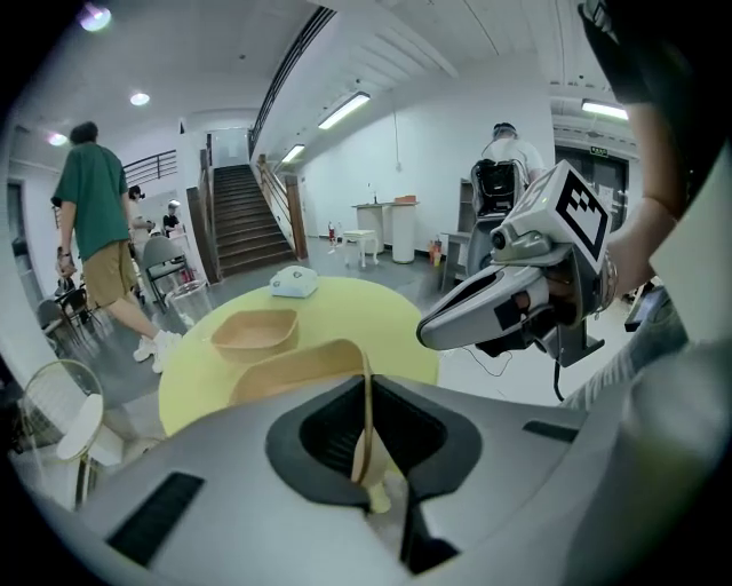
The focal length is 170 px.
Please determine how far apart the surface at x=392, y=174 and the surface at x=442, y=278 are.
Roughly 1.7 m
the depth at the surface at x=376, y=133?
Roughly 2.1 m
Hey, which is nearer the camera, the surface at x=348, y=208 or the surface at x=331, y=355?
The surface at x=331, y=355
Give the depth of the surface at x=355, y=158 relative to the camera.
Roughly 2.6 m
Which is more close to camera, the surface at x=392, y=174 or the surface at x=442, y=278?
The surface at x=442, y=278
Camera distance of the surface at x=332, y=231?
Roughly 3.8 m
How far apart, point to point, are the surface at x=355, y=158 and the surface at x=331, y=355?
Roughly 3.5 m
